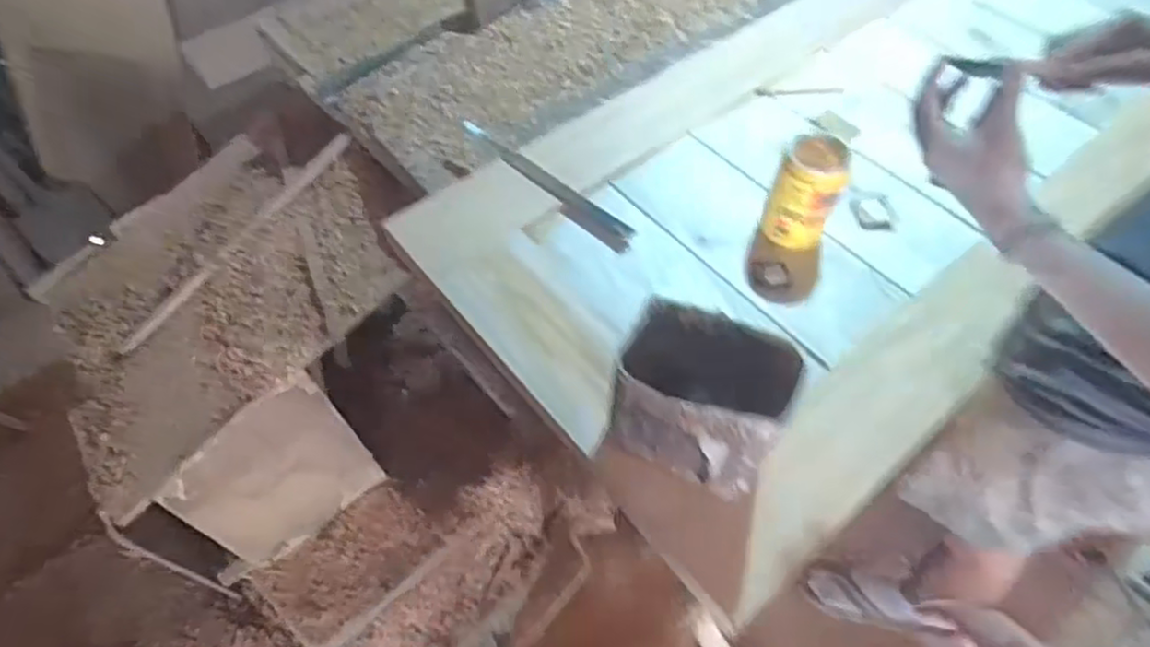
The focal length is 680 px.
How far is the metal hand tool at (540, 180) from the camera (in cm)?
103.7
